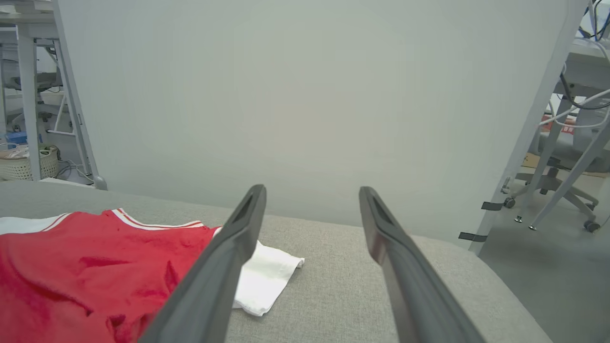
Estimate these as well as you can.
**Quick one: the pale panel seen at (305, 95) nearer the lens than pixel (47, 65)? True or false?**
True

